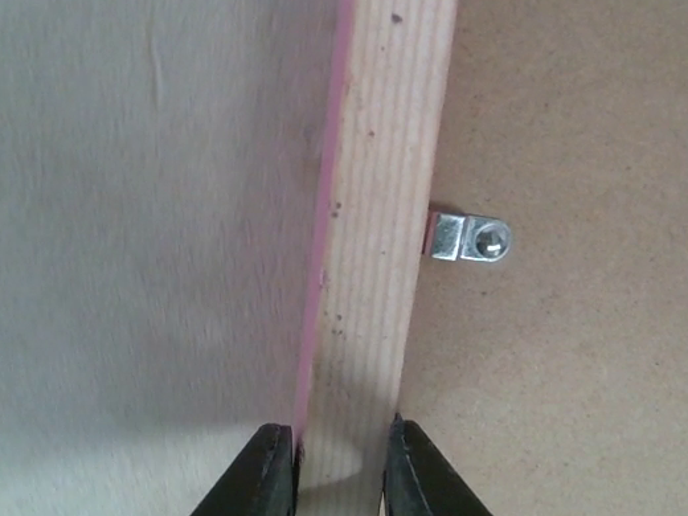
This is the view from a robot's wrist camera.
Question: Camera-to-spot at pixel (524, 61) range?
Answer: roughly 8.3 cm

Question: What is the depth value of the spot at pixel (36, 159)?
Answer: roughly 8.7 cm

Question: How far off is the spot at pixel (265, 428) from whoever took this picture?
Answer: roughly 8.7 cm

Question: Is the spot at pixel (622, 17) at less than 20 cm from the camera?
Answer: yes

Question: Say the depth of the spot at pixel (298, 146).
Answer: roughly 9.3 cm

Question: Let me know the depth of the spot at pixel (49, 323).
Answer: roughly 9.4 cm

